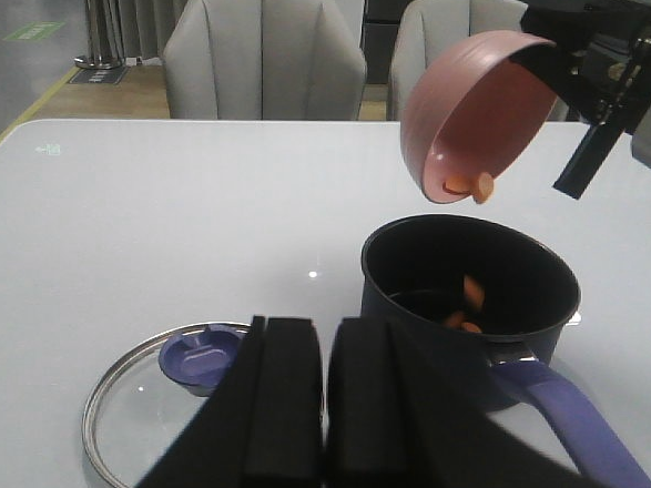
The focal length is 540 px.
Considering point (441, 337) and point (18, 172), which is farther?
point (18, 172)

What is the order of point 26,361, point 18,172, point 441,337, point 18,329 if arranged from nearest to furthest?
point 441,337
point 26,361
point 18,329
point 18,172

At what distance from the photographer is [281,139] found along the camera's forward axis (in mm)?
874

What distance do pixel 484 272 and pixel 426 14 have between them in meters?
1.018

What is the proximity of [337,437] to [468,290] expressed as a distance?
45.6 cm

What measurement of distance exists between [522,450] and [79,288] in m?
0.529

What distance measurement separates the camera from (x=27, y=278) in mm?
538

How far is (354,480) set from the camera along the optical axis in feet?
0.252

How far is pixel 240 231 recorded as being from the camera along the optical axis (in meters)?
0.632

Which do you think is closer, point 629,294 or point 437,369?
point 437,369

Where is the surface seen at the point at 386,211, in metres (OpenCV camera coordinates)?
(0.078, -0.042, 0.692)

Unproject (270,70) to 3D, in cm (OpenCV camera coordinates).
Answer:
(-14.0, -43.7, 136.1)

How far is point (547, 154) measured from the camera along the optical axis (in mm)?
881

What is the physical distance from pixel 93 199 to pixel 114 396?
0.334 m

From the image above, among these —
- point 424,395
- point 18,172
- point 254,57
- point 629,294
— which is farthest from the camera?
point 254,57

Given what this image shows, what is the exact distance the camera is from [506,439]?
71mm

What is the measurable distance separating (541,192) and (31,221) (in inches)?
25.73

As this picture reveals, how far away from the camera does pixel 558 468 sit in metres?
0.066

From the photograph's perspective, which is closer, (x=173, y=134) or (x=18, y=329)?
(x=18, y=329)

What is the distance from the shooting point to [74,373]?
43.8 cm

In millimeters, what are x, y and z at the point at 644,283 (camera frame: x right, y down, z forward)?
(340, 42, 585)

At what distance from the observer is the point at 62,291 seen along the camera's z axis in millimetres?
524

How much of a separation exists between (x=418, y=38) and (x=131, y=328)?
1088 millimetres
